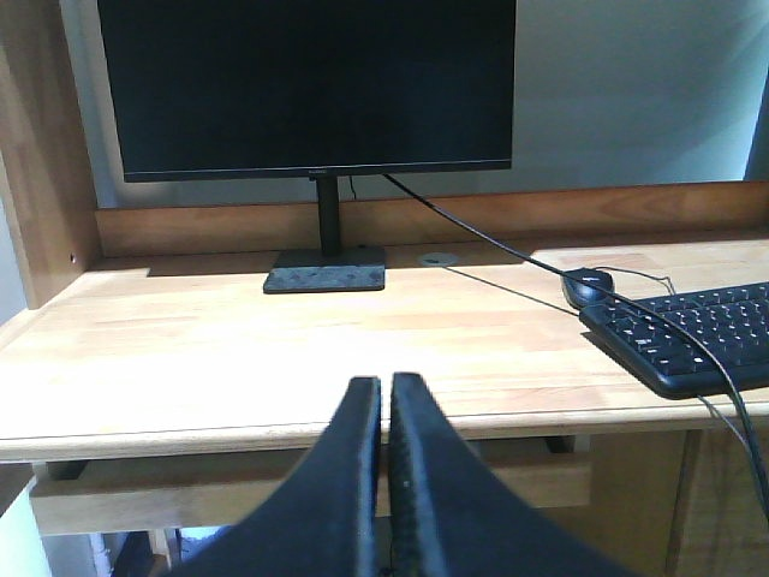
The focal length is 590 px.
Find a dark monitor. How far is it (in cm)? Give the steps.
Position in the image: (305, 85)
Opposite edges: (117, 130), (512, 130)
Span in the image = 512 − 117 = 395 px
Physical span ≈ 53.1 cm
Depth = focal length × physical span ÷ span in the image = 590 × 53.1 ÷ 395 = 79.3 cm
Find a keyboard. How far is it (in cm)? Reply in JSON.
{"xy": [733, 322], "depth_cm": 63.4}
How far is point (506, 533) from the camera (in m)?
0.066
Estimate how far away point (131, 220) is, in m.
0.983
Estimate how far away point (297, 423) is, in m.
0.534
